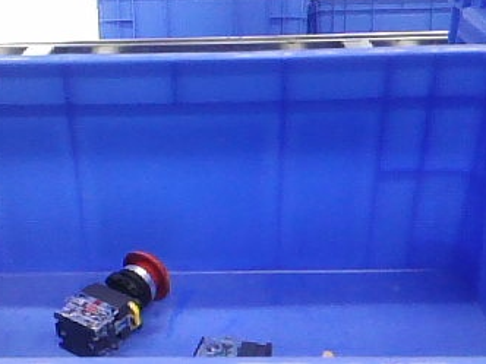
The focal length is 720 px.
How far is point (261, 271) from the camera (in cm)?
52.4
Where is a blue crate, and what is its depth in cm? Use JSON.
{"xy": [230, 5], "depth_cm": 146.0}
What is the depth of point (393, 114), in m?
0.465
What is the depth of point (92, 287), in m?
0.465
